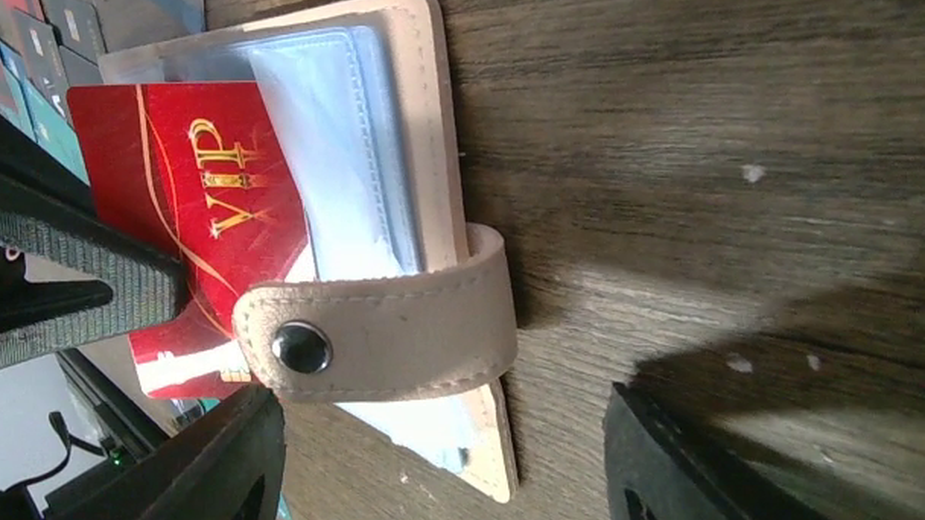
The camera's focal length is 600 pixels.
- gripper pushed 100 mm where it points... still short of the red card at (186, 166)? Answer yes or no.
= no
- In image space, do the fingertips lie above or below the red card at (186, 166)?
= below
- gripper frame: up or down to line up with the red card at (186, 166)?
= up
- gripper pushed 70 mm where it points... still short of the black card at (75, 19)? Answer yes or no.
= yes
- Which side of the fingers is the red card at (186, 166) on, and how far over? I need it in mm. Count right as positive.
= -58
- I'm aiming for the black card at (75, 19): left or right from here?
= left
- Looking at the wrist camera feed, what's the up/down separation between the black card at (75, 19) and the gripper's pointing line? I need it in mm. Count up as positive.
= 42
